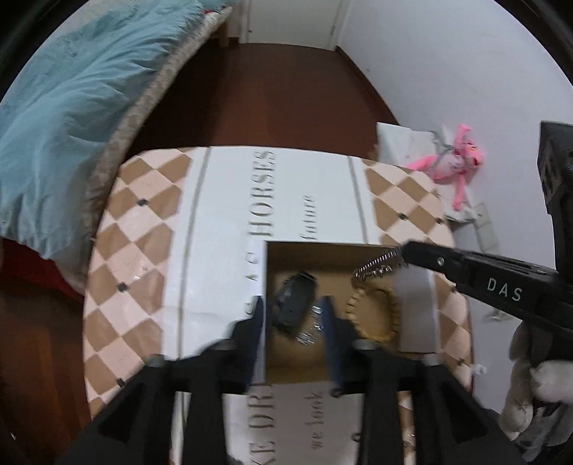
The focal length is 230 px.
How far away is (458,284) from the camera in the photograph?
0.301 feet

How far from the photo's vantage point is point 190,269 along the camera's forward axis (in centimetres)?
24.3

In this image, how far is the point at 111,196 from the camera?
0.872 ft

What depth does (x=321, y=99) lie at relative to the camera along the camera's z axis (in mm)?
1199

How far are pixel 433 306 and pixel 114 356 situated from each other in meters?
0.37

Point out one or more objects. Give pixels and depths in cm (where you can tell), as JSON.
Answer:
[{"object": "pink plush toy", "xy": [450, 163], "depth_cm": 64.7}, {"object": "open cardboard box", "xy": [274, 364], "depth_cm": 21.2}, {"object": "blue quilt", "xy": [69, 104]}, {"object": "white printed sheet", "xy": [230, 214], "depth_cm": 28.0}, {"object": "silver chain bracelet", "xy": [379, 267]}, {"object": "black watch", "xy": [293, 302], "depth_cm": 19.1}]

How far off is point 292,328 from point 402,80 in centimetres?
139.7

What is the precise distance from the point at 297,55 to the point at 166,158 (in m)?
1.89

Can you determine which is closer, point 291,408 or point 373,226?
point 291,408

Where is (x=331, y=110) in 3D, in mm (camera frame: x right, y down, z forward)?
(256, -720, 1160)

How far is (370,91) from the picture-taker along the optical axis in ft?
4.29

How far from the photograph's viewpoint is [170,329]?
21.0 centimetres

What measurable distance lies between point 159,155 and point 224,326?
280 mm

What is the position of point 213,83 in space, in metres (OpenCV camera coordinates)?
(-0.474, -0.969, 1.162)

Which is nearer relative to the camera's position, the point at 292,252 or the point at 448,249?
the point at 448,249

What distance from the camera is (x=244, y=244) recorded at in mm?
266

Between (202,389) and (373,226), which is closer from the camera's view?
(202,389)

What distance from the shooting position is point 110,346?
183 mm
